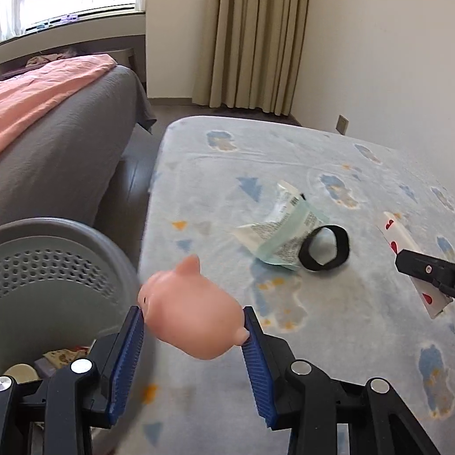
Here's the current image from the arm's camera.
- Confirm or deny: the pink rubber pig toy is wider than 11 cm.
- No
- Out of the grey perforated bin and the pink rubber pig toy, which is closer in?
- The pink rubber pig toy
